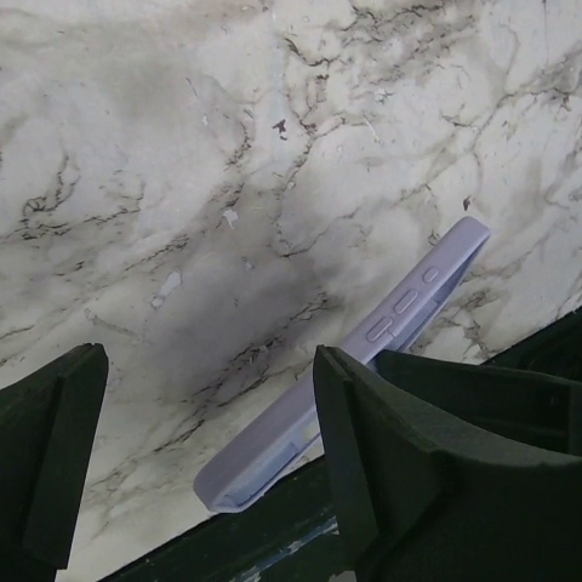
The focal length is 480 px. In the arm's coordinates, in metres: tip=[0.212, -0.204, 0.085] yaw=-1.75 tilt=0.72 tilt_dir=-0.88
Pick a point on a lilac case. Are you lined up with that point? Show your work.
Lilac case: pixel (240, 473)
Going straight down, the gripper lands at: (132, 291)
Gap right in the picture ~ 0.006 m
Gap up in the picture ~ -0.041 m
Picture right, in the arm's axes = (cos(yaw), sin(yaw)) = (cos(-1.75), sin(-1.75)) = (-0.178, -0.984)
Picture up, in the arm's axes = (-sin(yaw), cos(yaw)) = (0.984, -0.178)
Move = gap right * picture right + gap up * picture up = 0.006 * (-0.178, -0.984) + (-0.041) * (0.984, -0.178) = (-0.041, 0.001) m
New position = tip + move = (0.212, -0.204) + (-0.041, 0.001) = (0.171, -0.203) m
Distance to move = sqrt((-0.041)**2 + 0.001**2) = 0.041 m
Lined up (within 0.02 m)? 0.041 >= 0.02, so no
